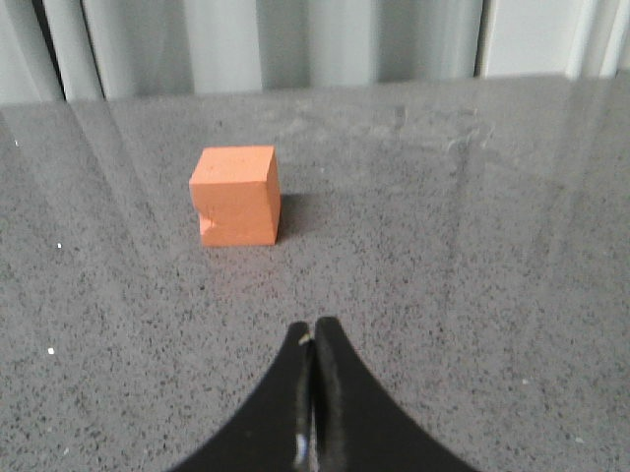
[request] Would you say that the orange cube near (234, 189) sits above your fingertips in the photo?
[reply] Yes.
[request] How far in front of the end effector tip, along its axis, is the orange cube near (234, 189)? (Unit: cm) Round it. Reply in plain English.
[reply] Close to 25 cm.
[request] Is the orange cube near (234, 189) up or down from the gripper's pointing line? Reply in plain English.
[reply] You'd move down.
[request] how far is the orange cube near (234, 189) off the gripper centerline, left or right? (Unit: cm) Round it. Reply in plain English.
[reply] From here, 6 cm to the left.
